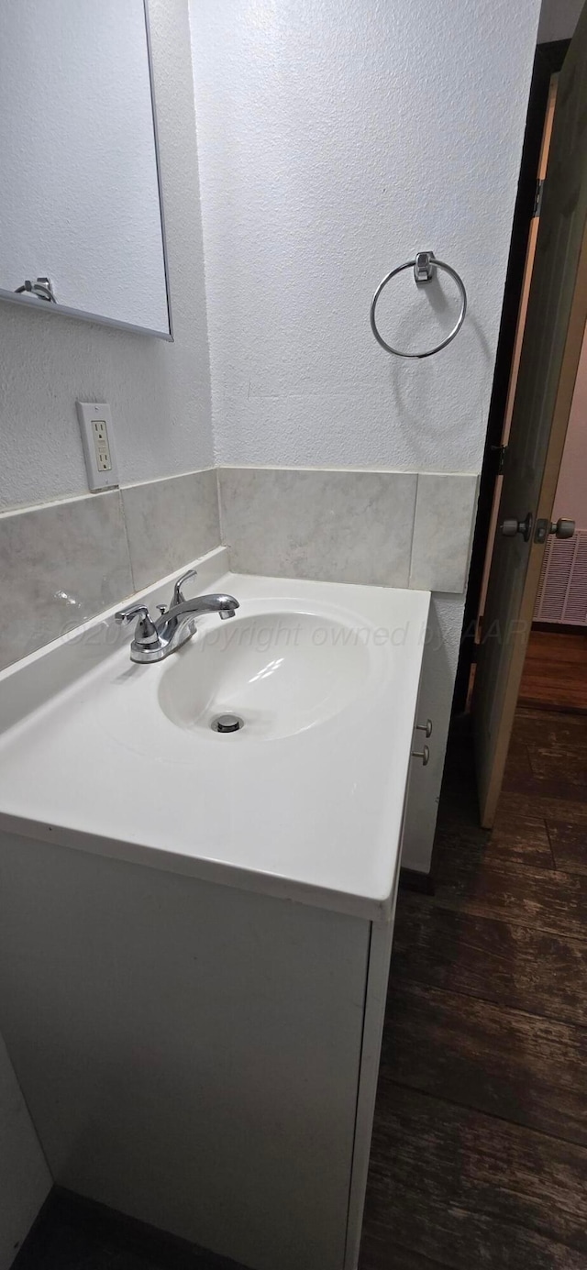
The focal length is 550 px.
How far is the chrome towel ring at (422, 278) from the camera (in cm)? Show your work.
Edges: (424, 251), (423, 360)
True size: about 18.5 cm
Apparent size = sqrt((424 - 423)^2 + (360 - 251)^2) = 109 px
Depth = focal length * true size / apparent size = 550 * 18.5 / 109 = 93.3 cm
